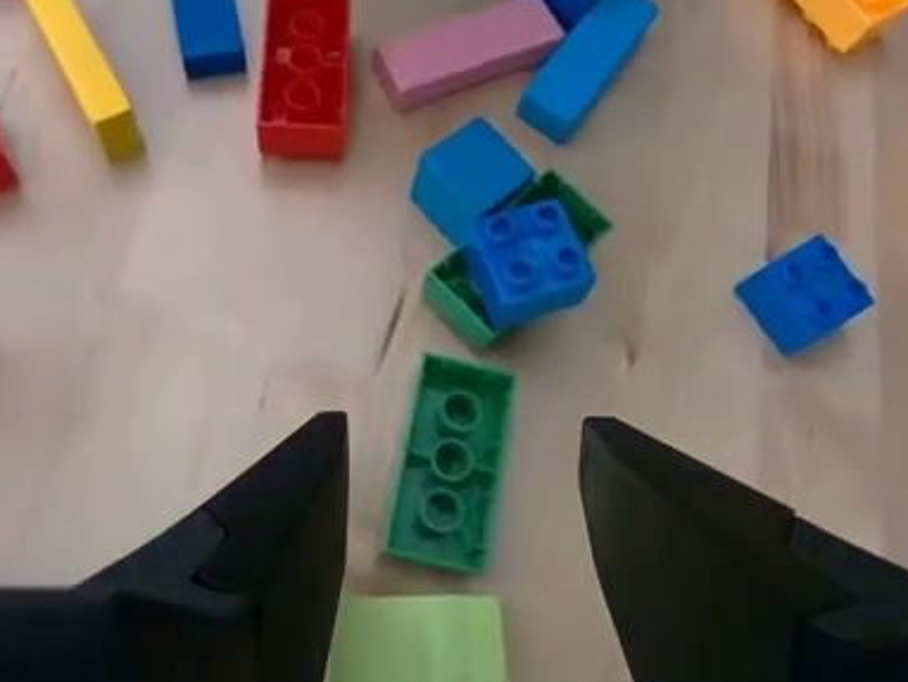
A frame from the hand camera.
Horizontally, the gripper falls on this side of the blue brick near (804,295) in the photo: left
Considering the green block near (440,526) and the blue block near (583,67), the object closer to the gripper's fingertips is the green block.
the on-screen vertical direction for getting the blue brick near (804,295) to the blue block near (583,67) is up
